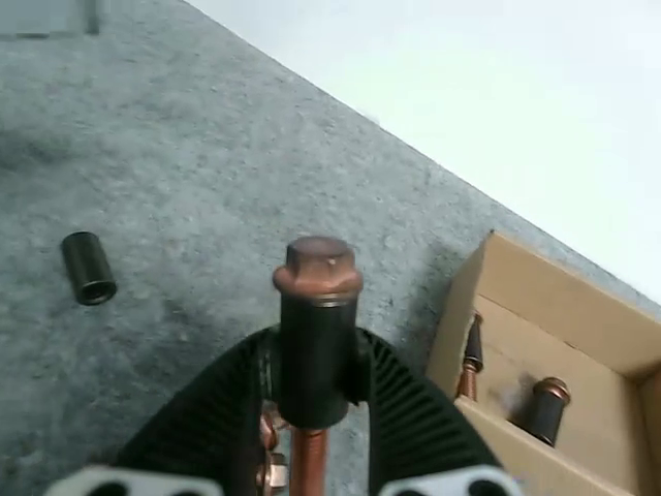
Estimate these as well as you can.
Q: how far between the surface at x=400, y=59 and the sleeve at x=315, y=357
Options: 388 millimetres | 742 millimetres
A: 388 millimetres
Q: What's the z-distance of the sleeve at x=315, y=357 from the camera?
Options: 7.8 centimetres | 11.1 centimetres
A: 11.1 centimetres
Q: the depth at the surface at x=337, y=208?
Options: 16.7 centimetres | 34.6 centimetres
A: 34.6 centimetres
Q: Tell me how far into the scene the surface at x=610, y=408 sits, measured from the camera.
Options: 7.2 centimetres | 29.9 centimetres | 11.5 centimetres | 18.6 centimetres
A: 29.9 centimetres
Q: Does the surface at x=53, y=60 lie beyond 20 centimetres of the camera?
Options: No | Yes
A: Yes
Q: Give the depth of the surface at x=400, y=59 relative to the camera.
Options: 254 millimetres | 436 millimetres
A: 436 millimetres
